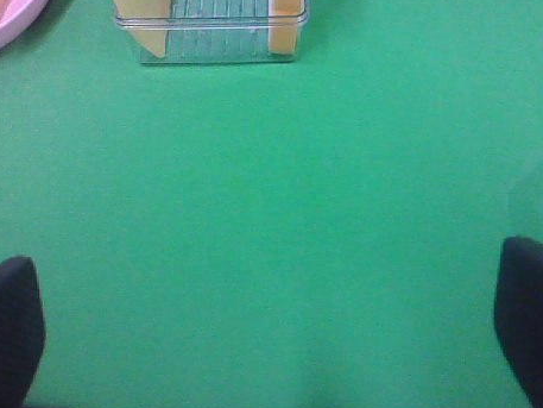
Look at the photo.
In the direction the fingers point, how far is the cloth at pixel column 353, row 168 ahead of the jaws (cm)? approx. 23.9 cm
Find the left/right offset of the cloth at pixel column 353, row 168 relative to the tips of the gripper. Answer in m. right 0.064 m
